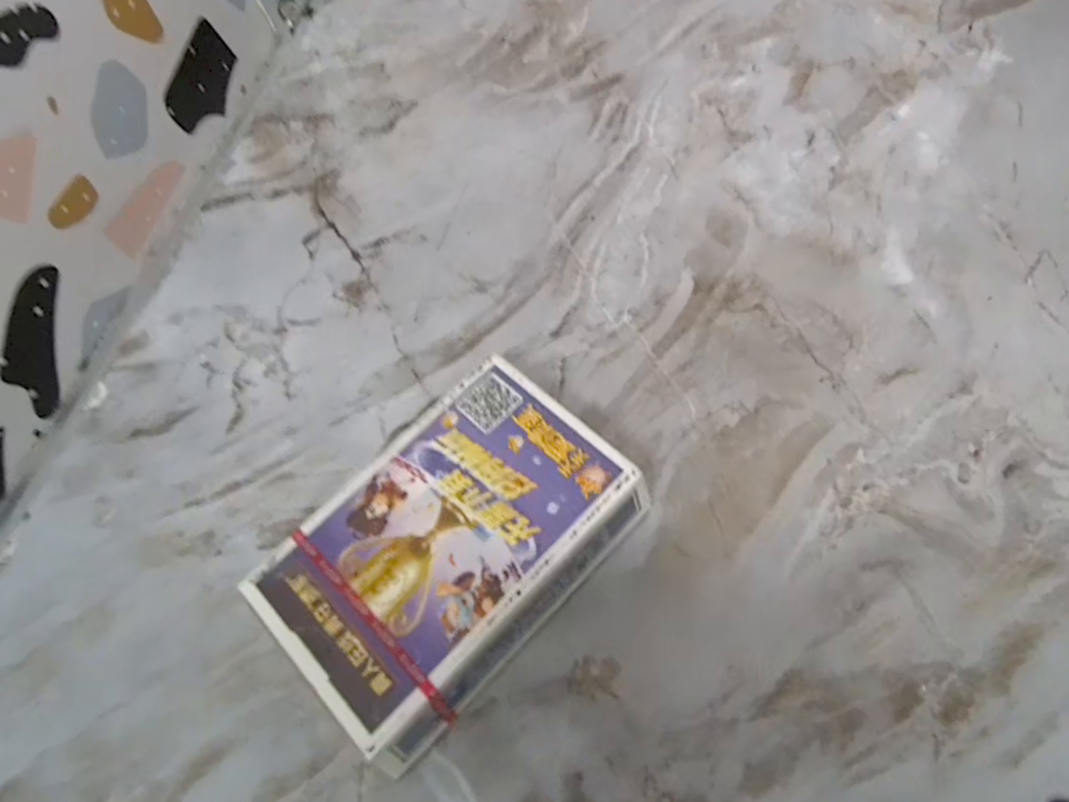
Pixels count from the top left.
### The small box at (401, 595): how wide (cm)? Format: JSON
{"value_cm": 6.0}

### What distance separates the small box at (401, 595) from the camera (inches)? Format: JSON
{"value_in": 8.3}

